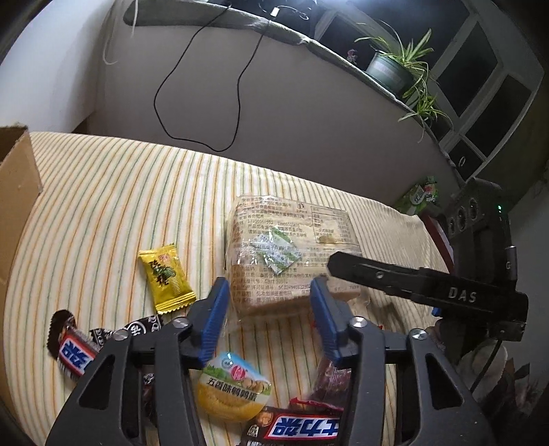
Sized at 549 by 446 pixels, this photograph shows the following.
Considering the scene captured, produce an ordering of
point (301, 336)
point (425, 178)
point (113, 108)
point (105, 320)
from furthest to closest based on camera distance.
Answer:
point (425, 178)
point (113, 108)
point (301, 336)
point (105, 320)

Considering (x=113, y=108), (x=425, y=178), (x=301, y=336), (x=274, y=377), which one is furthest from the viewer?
(x=425, y=178)

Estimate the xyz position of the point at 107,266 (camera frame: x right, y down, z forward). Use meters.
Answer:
(-0.109, 0.025, 0.111)

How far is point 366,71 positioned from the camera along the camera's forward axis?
18.79 inches

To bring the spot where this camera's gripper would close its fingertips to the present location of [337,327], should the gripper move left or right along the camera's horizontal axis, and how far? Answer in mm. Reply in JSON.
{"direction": "right", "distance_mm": 27}

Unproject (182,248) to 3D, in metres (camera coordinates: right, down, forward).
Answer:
(-0.064, 0.015, 0.145)

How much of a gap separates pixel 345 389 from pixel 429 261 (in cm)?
32.7

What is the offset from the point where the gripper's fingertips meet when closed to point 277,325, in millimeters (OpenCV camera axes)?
(6, 36, 12)

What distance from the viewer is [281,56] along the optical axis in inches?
13.89

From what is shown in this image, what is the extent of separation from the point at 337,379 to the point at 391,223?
11.33 inches

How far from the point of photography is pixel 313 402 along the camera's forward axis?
99 mm

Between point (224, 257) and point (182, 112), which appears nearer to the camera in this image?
point (224, 257)

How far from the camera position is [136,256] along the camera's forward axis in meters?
0.125

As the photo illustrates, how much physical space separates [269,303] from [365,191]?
763 millimetres

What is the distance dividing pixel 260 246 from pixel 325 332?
0.069m

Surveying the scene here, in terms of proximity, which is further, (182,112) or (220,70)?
(182,112)

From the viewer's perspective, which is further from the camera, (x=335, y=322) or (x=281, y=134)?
(x=281, y=134)

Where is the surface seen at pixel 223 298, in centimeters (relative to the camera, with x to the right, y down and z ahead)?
(-2.3, 3.5, 10.0)

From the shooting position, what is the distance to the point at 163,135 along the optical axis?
44.7cm

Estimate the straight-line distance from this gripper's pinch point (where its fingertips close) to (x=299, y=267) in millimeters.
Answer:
23

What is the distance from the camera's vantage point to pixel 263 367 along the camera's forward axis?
12.0 cm

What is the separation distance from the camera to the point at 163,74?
328mm

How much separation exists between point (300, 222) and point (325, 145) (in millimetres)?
500

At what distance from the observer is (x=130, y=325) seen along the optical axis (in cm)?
9.2

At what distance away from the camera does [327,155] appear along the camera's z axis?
60.0 cm

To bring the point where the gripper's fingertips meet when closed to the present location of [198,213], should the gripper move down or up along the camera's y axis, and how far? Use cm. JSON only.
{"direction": "up", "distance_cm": 4.7}

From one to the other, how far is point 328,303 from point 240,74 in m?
0.483
